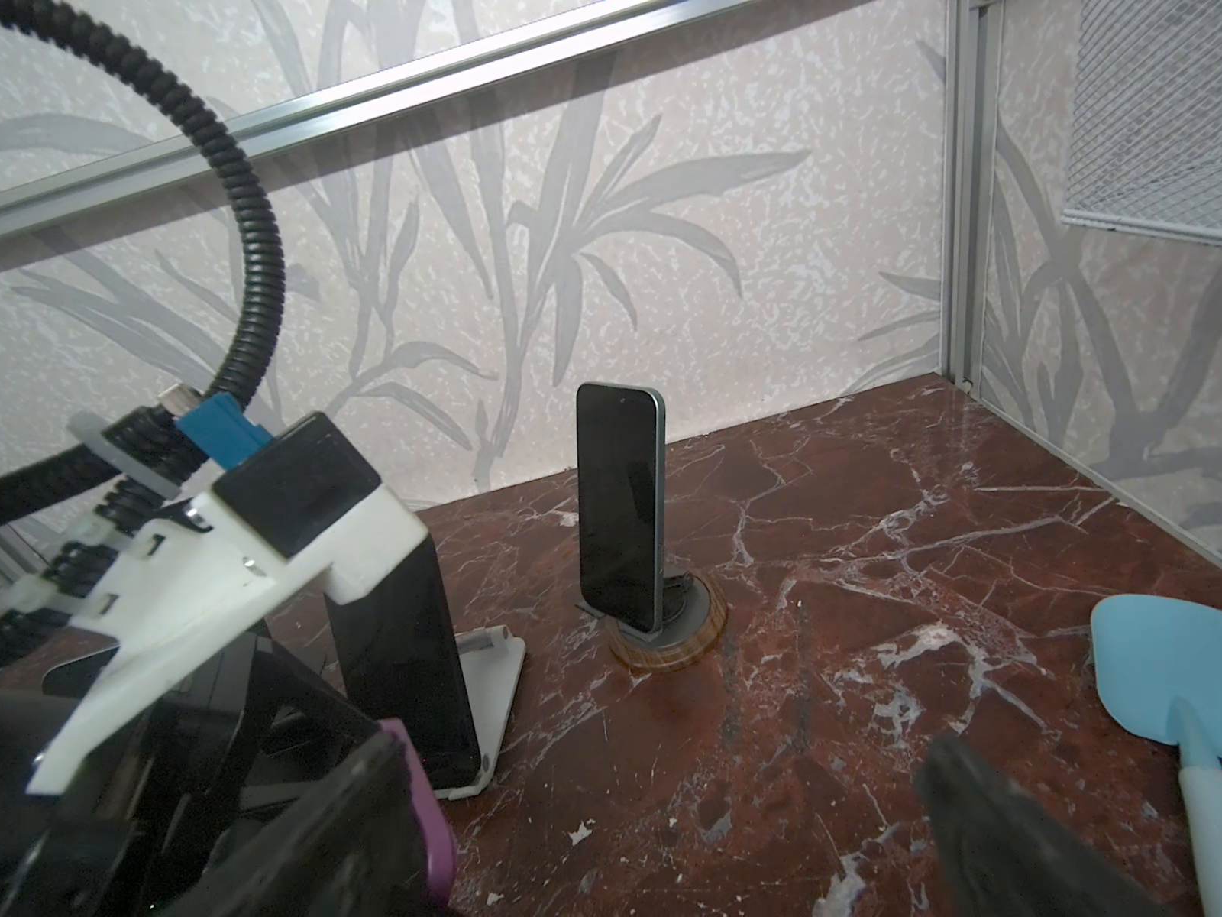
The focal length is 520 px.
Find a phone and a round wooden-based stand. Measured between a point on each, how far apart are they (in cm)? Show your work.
Phone: pixel (618, 415), depth ≈ 31.6 cm
Round wooden-based stand: pixel (694, 628), depth ≈ 36.6 cm
Gap across the image ≈ 14.6 cm
Depth gap = 36.6 - 31.6 = 5.0 cm
Total distance = sqrt(gap across the image^2 + depth gap^2) = sqrt(14.6^2 + 5.0^2) = 15.4 cm
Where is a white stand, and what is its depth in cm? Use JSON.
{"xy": [490, 654], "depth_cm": 39.1}
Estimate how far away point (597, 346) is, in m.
0.608
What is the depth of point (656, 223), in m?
0.555
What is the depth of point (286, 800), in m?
0.199
